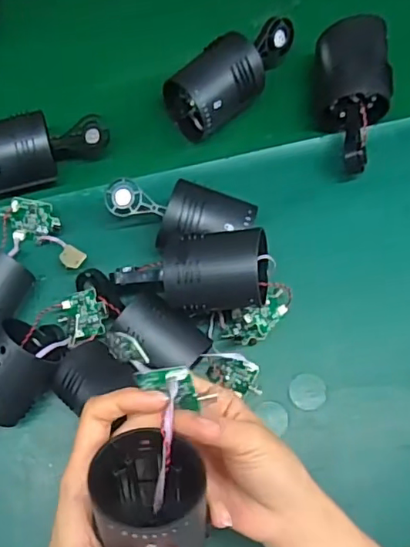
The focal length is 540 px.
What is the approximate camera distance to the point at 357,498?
16.65 inches

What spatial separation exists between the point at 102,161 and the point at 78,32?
0.65 meters

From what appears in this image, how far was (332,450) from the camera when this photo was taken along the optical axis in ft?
1.43

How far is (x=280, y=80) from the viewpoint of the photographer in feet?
1.83

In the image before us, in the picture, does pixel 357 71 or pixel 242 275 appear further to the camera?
pixel 357 71

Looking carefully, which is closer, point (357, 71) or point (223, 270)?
point (223, 270)

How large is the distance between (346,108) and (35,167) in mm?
265

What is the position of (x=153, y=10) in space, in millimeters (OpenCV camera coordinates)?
(-105, -440, 1065)

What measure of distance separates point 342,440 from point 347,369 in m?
0.06

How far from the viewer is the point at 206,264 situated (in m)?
0.38

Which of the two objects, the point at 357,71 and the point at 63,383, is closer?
the point at 63,383

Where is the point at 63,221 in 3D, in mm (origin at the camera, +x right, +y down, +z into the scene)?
(-122, -41, 463)

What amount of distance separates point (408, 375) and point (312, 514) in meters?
0.19

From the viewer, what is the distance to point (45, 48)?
1053 millimetres

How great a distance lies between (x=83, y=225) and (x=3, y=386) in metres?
0.16

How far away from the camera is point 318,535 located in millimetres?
313

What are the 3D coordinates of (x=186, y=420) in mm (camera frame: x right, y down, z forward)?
(-9, 70, 247)

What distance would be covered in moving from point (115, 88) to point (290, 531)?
961mm

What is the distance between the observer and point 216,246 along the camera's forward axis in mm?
383

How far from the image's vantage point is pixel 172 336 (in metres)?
0.39

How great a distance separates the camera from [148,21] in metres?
1.07
